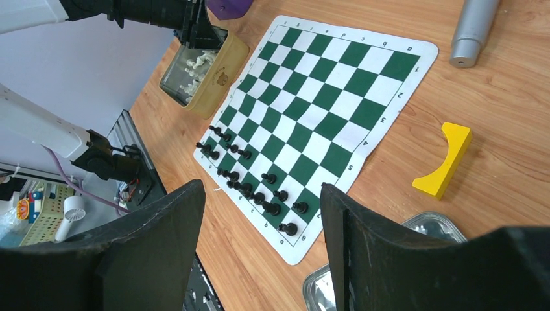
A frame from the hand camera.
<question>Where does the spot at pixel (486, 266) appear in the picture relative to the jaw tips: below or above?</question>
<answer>below</answer>
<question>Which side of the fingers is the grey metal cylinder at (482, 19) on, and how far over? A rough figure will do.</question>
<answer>right 227mm</answer>
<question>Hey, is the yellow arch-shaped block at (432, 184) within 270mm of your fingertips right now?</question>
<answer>yes</answer>
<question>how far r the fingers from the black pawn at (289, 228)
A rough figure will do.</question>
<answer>242mm</answer>
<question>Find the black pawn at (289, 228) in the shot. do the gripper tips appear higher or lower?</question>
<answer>higher</answer>
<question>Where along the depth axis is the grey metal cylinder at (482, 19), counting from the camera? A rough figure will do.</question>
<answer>291mm</answer>
